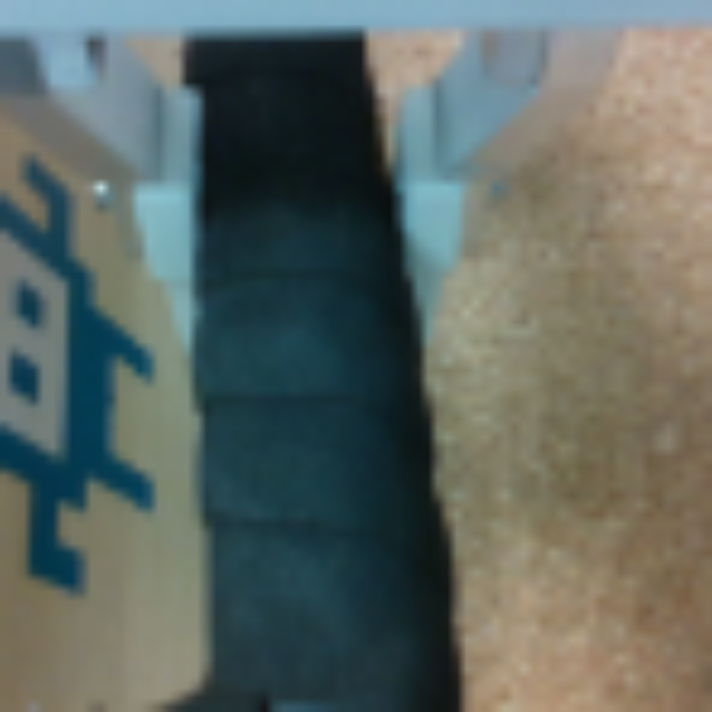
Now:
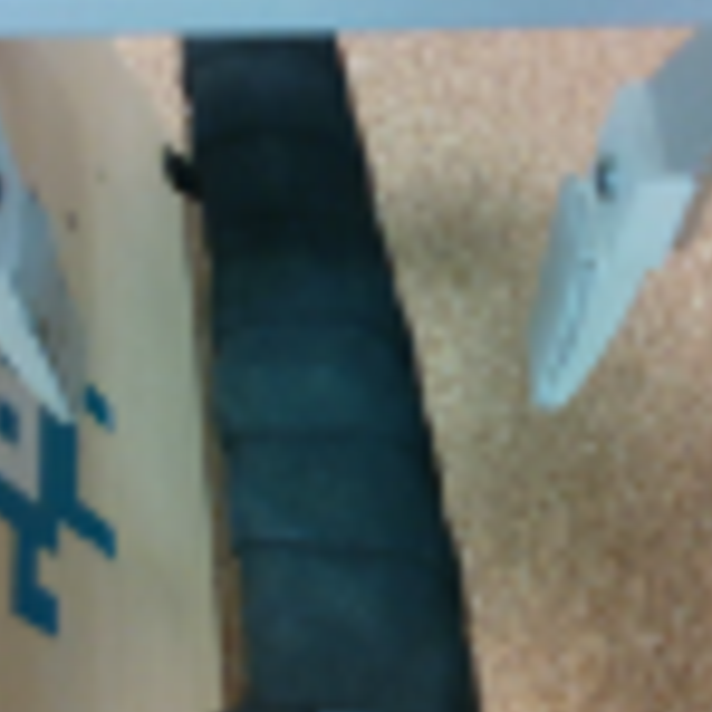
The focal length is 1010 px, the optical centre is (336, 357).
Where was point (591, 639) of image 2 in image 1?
out of view
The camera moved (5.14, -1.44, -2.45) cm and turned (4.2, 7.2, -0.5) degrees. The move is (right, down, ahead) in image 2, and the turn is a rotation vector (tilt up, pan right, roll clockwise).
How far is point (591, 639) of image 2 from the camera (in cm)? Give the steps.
Match in image 1: out of view, so can't triangulate
Depth by eye: about 25.9 cm
